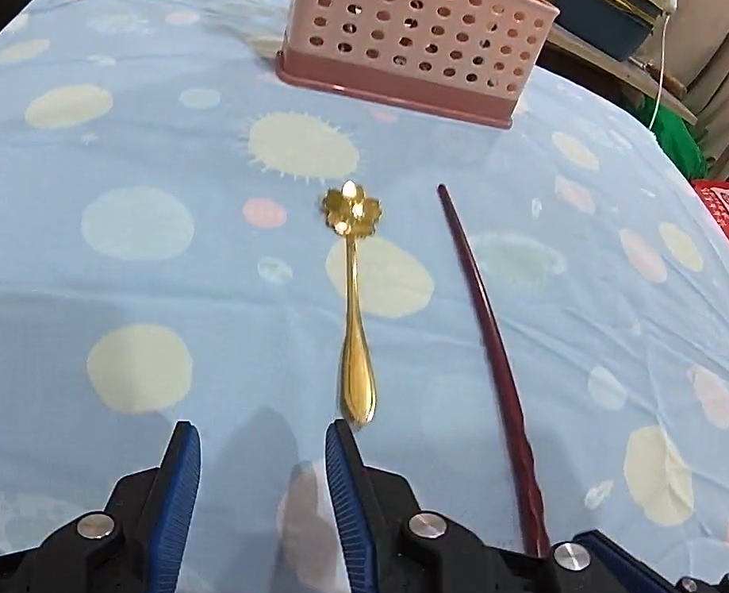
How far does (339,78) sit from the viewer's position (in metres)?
0.310

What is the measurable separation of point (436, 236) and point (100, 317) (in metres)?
0.159

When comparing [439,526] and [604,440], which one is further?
[604,440]

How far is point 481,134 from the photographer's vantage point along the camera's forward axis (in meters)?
0.335

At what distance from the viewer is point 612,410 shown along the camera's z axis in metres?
0.202

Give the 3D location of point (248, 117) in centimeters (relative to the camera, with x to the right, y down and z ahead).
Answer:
(-6.3, -10.3, 26.1)

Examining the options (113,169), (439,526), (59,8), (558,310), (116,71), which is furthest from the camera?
(59,8)

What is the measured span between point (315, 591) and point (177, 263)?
5.08 inches

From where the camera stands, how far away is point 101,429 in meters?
0.129

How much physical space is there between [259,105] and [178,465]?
0.772 feet

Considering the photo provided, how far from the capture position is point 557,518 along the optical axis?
159 mm

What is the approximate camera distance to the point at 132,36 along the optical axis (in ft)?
0.993

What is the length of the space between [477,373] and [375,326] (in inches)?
1.80

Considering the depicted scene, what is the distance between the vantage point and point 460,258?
233 millimetres

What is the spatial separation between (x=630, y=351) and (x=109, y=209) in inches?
10.45

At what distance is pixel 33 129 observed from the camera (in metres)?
0.207

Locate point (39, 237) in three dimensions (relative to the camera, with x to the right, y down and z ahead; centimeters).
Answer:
(-13.0, -2.5, 16.5)

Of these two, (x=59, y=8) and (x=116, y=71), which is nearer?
(x=116, y=71)

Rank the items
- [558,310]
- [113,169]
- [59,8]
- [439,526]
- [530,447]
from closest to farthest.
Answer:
[439,526] < [530,447] < [113,169] < [558,310] < [59,8]

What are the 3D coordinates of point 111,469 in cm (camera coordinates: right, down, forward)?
(-7.2, 5.1, 12.2)

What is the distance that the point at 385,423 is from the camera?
0.164 metres

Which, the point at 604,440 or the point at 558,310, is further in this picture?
the point at 558,310

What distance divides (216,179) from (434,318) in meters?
0.119
